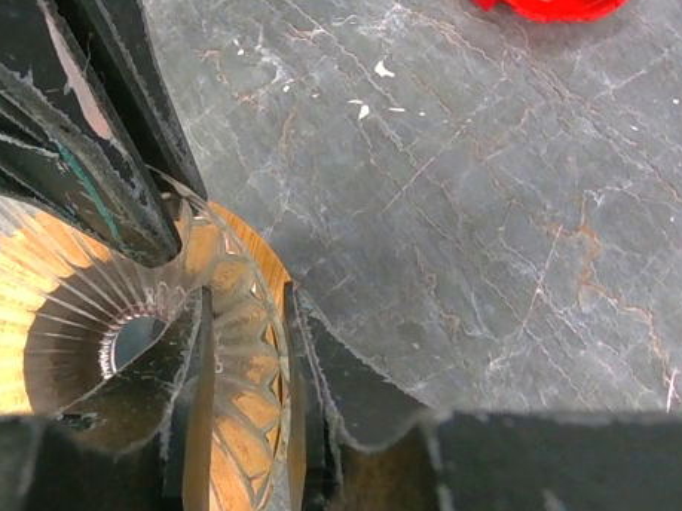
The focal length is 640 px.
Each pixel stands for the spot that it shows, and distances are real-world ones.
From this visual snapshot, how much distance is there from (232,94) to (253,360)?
0.20 metres

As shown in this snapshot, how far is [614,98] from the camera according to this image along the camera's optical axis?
355 mm

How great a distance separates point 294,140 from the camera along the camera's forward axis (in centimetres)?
33.2

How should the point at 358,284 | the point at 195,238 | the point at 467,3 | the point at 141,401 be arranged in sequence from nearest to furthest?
the point at 141,401 → the point at 195,238 → the point at 358,284 → the point at 467,3

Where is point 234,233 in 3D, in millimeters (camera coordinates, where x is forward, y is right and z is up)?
(176, -30, 6)

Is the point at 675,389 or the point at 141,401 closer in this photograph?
the point at 141,401

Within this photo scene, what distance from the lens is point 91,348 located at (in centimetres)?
18.2

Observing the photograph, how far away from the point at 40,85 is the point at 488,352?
0.933ft

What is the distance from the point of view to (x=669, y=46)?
1.187 ft

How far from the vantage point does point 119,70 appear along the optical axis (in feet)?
0.32

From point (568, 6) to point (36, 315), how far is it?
28.9 cm

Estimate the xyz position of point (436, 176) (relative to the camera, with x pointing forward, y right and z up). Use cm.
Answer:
(33.9, 4.8, 4.1)

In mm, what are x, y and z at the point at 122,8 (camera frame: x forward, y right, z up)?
(93, -33, 38)

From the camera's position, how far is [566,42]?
35.5cm

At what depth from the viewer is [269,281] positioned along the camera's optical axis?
0.580 ft

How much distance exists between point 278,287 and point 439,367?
0.572ft

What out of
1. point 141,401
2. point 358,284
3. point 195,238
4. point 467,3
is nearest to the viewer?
point 141,401

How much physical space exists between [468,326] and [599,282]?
7.1 centimetres

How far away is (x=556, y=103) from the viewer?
1.152 ft

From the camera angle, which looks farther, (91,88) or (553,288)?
(553,288)

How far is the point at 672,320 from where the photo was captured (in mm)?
347

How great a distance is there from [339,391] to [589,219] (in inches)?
11.40

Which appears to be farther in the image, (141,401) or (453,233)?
(453,233)
